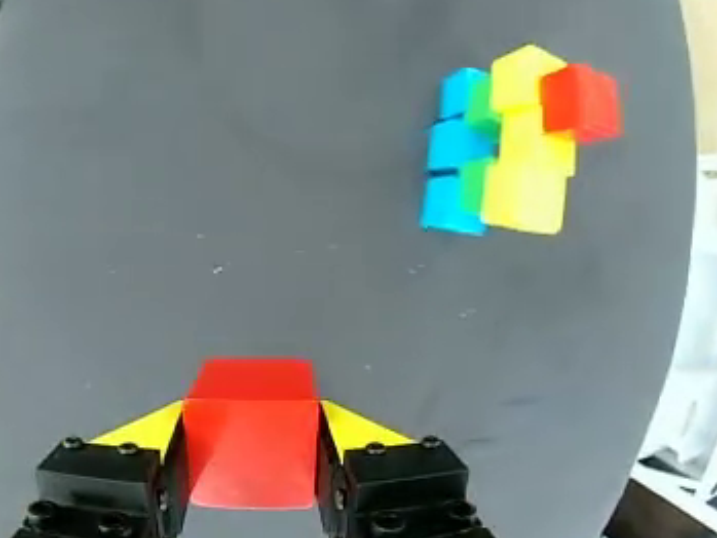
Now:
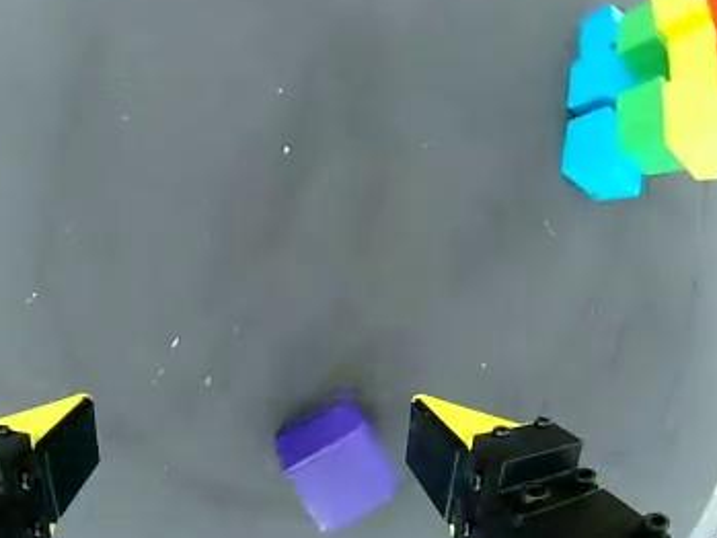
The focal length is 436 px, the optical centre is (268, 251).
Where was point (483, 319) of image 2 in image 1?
[371, 336]
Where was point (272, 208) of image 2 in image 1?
[223, 303]
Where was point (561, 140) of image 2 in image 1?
[422, 195]
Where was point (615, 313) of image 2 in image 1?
[486, 306]
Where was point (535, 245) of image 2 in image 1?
[404, 280]
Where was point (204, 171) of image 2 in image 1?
[179, 291]
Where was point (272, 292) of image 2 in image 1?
[234, 350]
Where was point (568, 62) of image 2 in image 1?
[430, 122]
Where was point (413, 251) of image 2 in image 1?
[315, 308]
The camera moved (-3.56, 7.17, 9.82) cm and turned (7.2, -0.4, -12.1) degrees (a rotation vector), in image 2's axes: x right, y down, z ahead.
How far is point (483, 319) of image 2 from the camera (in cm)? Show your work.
Match in image 1: (371, 336)
Lens distortion: too large to triangulate
Depth by eye ≈ 15.8 cm
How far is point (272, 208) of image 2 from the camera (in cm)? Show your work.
Match in image 1: (223, 303)
Lens distortion: small
With the camera's turn undone = (223, 303) rotated by (-7.2, 0.4, 12.1) degrees = (209, 349)
Disparity in y = 349 - 208 = 141 px
Pixels from centre = 349 - 251 = 98 px
Depth = (focal length · move down - pixels from centre · move ahead) / disparity = (436 · 7.17 - 98 · 9.82) / 141 = (3126.12 - 962.36) / 141 = 2163.76 / 141 = 15.3 cm
